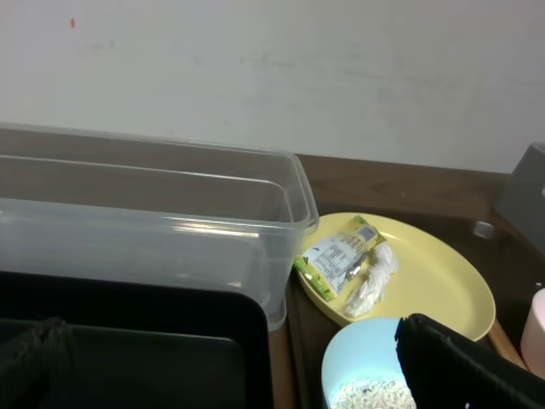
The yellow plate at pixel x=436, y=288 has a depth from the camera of 35.9 centimetres.
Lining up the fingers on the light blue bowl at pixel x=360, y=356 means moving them 9.0 centimetres right and 13.7 centimetres down.
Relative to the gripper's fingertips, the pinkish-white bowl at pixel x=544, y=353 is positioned 23.0 centimetres right, 14.4 centimetres down and 12.3 centimetres forward.
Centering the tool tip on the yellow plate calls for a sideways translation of 20.0 centimetres right.
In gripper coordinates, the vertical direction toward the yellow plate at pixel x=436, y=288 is down.
